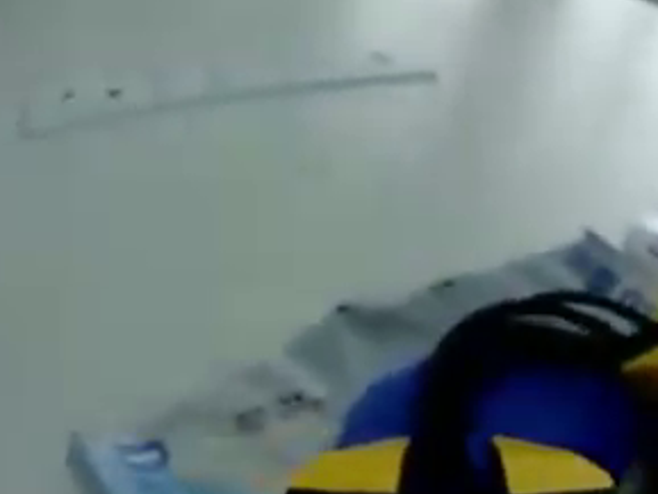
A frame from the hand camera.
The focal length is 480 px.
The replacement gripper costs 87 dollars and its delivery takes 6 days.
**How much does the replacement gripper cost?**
87 dollars

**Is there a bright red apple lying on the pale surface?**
No, there isn't

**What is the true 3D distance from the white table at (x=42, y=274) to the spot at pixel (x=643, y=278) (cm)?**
26.9 centimetres

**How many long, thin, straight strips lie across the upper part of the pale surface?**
One

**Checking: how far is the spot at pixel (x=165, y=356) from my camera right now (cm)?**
15.2 centimetres

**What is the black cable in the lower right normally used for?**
Carrying power or signals

